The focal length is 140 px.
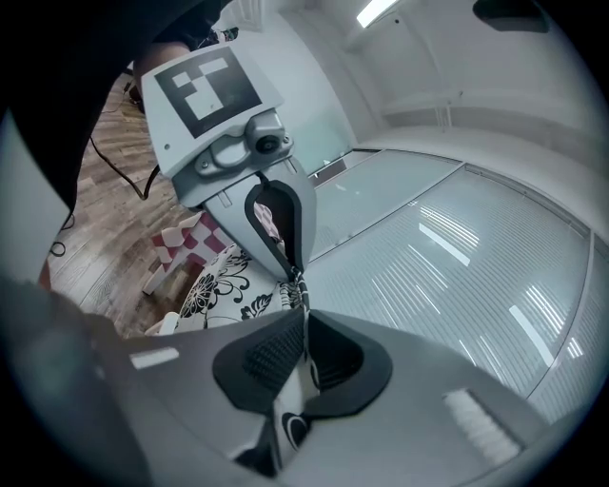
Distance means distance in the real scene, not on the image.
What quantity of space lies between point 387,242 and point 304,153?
245.3cm

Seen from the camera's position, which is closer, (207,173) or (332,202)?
(207,173)

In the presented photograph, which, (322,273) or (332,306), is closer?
(332,306)

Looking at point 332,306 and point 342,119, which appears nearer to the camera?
point 332,306

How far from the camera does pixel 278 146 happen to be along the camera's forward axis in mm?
93

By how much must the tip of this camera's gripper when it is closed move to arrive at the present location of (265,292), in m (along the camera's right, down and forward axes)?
(-0.033, 0.002, 0.029)

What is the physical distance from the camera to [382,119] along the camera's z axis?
2399 millimetres

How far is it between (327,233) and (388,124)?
3.458 meters

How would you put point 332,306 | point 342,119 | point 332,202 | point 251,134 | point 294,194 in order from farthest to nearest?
1. point 342,119
2. point 332,202
3. point 332,306
4. point 294,194
5. point 251,134

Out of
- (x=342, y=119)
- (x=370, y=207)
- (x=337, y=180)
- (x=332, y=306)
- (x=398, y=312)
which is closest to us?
(x=398, y=312)

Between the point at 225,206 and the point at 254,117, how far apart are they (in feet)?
0.227

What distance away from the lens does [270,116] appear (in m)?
0.082

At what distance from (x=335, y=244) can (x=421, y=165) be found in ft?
3.956

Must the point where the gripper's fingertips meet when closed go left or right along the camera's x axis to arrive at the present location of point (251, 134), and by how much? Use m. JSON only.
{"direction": "left", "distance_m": 0.029}

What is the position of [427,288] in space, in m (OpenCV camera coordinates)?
(0.521, 0.213, 0.474)

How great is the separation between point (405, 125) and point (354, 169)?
2.177 metres

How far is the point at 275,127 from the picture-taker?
3.29 inches

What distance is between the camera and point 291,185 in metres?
0.125

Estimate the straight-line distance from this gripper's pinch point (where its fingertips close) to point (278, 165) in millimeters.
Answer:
119

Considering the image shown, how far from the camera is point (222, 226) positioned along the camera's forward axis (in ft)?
0.344

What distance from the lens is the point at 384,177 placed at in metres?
1.222

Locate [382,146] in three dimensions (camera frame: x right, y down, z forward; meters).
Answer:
(1.214, -1.437, 1.849)

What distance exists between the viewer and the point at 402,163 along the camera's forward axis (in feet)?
4.104

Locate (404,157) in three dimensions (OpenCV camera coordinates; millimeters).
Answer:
(1162, -941, 1320)

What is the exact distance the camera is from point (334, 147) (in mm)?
2556

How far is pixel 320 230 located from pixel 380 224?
0.458 meters

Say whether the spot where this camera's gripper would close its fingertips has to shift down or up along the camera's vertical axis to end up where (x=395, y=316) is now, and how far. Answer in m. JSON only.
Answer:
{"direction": "down", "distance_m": 0.264}
